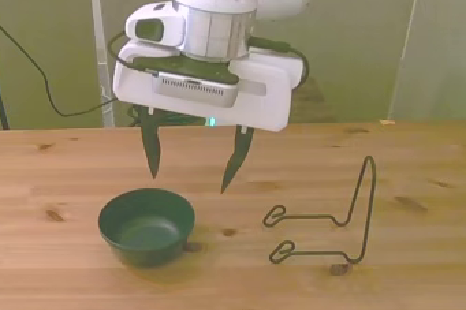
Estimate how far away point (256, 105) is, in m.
0.58
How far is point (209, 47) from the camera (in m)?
0.54
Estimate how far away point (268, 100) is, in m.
0.57
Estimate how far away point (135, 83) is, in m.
0.60
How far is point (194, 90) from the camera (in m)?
0.59
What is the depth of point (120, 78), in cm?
60.2
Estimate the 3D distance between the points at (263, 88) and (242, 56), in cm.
4.1
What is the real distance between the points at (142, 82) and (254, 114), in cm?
12.8
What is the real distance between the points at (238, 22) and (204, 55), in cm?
4.9
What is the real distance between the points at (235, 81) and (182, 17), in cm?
9.1
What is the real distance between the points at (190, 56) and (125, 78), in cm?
8.4
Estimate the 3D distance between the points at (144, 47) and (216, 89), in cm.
9.0
